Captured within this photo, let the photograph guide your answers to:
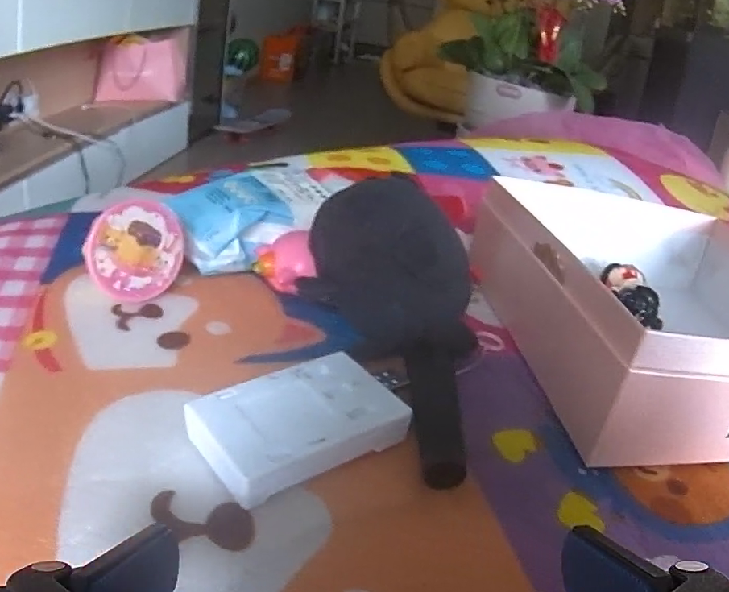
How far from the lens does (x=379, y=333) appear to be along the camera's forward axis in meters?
0.28

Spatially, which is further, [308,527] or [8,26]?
[8,26]

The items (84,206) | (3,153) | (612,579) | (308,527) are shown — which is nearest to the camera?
(612,579)

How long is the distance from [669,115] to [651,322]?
216.1 cm

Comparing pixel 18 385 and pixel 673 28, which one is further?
pixel 673 28

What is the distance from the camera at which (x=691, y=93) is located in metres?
1.99

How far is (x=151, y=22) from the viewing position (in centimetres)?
185.8

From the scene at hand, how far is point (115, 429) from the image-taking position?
0.22m

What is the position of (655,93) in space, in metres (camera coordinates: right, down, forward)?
(1.218, -0.899, 2.261)

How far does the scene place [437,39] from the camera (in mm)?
1888

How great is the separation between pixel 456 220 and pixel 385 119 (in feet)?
9.37

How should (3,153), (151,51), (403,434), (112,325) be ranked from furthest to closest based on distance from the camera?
(151,51) → (3,153) → (112,325) → (403,434)

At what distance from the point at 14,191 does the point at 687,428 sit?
4.919ft

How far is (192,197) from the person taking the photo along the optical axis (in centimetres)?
35.2

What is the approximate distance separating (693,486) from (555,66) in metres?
1.17

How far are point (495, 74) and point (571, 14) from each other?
0.745 ft

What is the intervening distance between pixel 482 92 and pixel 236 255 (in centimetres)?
108.6

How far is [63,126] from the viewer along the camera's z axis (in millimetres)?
1665

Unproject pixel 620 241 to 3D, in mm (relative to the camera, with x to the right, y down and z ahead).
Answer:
(178, -43, 396)

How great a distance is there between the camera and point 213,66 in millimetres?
2477

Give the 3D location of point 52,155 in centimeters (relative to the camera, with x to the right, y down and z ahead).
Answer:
(-83.2, -40.6, 144.8)

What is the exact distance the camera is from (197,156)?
2.25 meters

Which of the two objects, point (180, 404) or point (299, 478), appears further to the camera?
point (180, 404)
